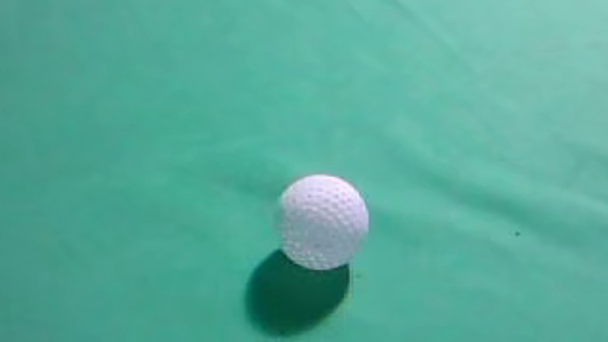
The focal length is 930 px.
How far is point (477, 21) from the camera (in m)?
0.537
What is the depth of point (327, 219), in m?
0.368
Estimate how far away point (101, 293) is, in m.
0.387
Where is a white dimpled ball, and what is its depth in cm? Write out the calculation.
Pixel: (325, 219)
Opposite edges: (323, 175), (323, 268)
Apparent size = 268 − 175 = 93 px
True size ≈ 3.8 cm
Depth = focal length × true size / apparent size = 930 × 3.8 / 93 = 38.0 cm
